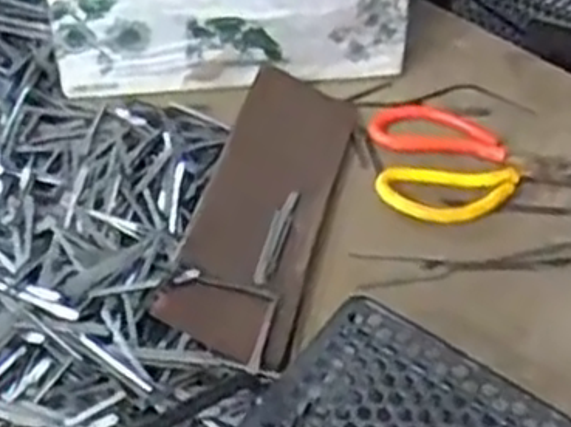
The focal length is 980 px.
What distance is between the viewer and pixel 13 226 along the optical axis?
2.091 feet

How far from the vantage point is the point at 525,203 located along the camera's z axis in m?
0.708

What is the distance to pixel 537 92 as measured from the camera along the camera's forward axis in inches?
31.86

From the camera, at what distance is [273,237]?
664mm

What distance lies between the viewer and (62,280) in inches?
24.43

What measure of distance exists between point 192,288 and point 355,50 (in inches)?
11.00

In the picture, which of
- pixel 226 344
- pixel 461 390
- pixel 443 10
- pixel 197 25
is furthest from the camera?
pixel 443 10

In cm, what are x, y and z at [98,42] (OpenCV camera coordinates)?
(-14.4, -13.1, 75.1)

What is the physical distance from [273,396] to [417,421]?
74 millimetres

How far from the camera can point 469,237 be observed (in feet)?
2.263

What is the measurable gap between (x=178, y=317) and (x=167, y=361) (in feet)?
0.089

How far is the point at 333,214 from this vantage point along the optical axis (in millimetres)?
696

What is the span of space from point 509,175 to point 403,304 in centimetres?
14.2

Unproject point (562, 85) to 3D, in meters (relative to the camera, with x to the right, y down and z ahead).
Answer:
(0.229, -0.106, 0.826)

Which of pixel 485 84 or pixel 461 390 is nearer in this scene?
pixel 461 390

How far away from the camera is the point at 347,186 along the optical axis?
0.727 metres

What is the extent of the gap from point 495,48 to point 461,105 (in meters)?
0.103

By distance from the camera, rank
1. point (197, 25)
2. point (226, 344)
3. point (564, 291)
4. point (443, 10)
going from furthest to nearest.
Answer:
point (443, 10) > point (197, 25) > point (564, 291) > point (226, 344)

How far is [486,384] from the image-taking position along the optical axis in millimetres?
519

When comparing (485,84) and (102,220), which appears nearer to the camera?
(102,220)

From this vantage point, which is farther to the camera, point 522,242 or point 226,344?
point 522,242

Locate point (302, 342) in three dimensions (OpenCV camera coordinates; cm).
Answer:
(1.1, 8.1, 61.2)

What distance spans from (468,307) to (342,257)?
0.089 m
